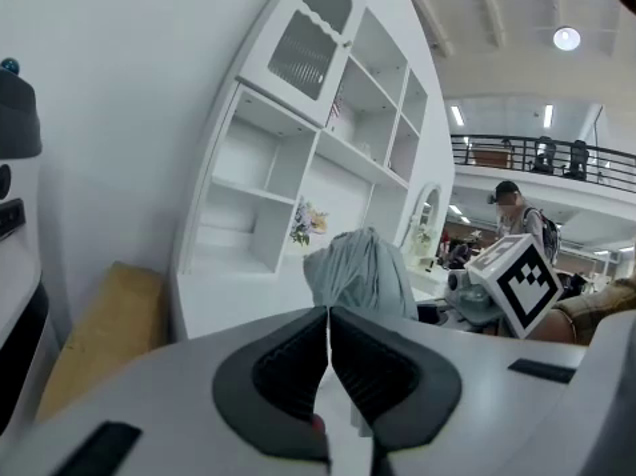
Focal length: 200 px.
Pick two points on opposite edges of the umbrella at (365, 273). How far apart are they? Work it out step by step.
Physical span ≈ 9.7 cm
Edge pixels: (304, 273), (408, 273)
Span in the image = 408 - 304 = 104 px
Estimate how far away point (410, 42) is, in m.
1.281
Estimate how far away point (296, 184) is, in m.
0.619
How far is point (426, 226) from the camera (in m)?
1.621
